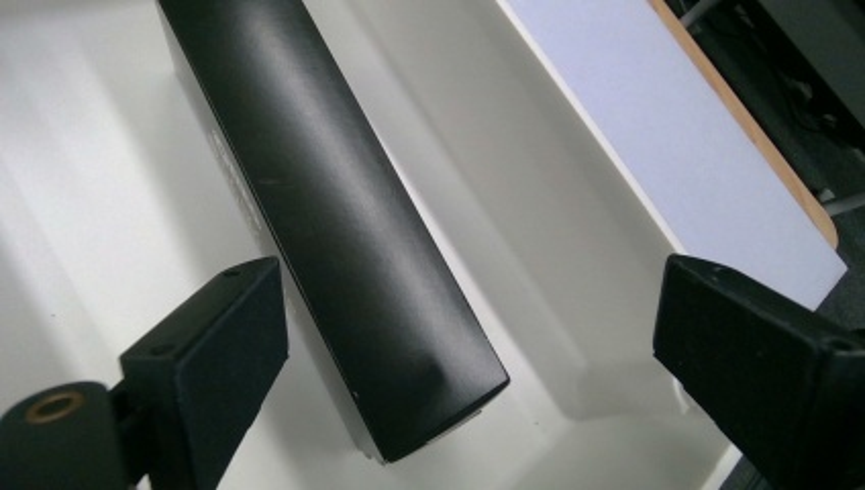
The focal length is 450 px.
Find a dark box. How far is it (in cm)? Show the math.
Location: (311, 172)
Edge pixels: (272, 233), (392, 167)
Size in pixels = √((392 - 272)² + (233 - 167)²) = 137 px
Real size ≈ 4.7 cm
Distance = focal length × real size / size in pixels = 450 × 4.7 / 137 = 15.4 cm
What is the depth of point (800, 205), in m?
0.376
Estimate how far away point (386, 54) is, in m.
0.235
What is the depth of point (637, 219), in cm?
16.7
